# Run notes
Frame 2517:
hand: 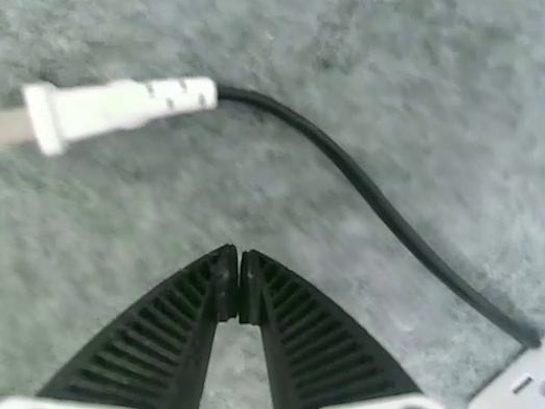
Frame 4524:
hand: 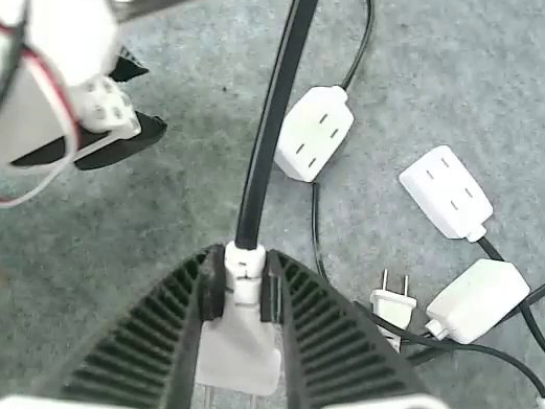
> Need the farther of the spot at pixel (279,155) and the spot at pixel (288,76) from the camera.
The spot at pixel (279,155)
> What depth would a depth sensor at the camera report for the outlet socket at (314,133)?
10.0 inches
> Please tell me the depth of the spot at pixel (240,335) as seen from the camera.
5.2 inches
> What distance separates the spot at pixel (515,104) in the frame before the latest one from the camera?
5.0 inches
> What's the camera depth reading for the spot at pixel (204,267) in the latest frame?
4.6 inches
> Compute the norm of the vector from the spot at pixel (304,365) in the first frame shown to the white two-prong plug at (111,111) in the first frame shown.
2.6 inches
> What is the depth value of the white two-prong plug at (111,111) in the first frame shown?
3.9 inches
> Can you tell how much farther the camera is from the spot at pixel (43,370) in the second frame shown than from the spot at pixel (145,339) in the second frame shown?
5.9 inches
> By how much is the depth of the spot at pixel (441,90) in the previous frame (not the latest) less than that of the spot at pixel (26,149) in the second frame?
1.3 inches
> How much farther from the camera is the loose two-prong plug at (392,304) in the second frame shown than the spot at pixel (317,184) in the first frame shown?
5.1 inches
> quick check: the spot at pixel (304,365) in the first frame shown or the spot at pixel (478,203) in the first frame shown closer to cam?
The spot at pixel (304,365) in the first frame shown
